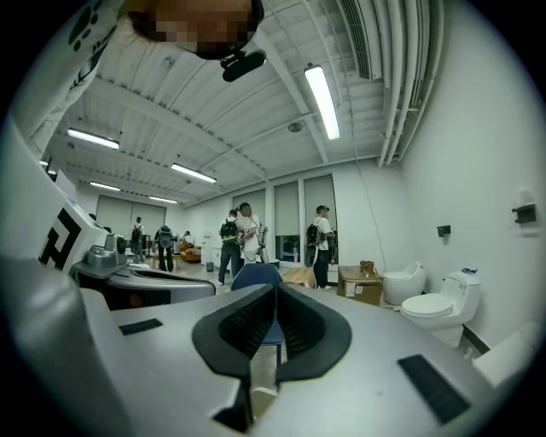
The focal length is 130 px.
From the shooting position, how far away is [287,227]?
357.6 cm

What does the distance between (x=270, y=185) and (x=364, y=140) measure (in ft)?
8.983

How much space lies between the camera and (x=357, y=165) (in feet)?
8.755

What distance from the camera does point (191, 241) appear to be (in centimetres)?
523.9

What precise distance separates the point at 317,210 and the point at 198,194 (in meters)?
4.981

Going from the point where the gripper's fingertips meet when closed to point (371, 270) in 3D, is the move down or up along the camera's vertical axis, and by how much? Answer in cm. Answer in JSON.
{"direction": "down", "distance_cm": 65.2}

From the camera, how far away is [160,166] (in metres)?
2.771

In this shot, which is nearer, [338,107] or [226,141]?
[338,107]

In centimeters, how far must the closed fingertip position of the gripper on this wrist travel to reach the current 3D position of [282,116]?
247.8

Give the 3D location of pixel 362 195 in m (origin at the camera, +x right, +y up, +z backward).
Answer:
(1.897, 0.558, -2.566)

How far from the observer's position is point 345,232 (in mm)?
2666

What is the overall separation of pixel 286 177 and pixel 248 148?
4.668ft

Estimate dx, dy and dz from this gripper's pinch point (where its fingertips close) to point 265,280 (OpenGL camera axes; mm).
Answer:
(-92, -476, -966)

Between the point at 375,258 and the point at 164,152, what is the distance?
5332 millimetres

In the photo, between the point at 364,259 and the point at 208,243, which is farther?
the point at 208,243

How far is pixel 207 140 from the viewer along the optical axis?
2.075m

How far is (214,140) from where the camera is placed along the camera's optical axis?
218.5 cm

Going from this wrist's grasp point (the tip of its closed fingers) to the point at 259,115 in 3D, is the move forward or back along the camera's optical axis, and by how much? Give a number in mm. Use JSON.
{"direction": "forward", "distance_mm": 1697}

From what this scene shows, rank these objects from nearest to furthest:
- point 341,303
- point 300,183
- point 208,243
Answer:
point 341,303 → point 300,183 → point 208,243

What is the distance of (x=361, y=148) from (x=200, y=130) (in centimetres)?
335.3

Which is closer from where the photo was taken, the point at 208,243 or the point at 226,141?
the point at 226,141

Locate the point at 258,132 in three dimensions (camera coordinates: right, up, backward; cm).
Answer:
(-36.3, 167.2, -219.5)

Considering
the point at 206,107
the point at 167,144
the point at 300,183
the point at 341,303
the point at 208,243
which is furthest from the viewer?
the point at 208,243

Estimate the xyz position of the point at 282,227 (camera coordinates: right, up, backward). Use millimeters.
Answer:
(165, -213, -3661)

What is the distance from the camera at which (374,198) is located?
240.4 cm

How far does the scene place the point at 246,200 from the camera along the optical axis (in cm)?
438.7

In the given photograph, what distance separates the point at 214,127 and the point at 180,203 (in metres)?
5.777
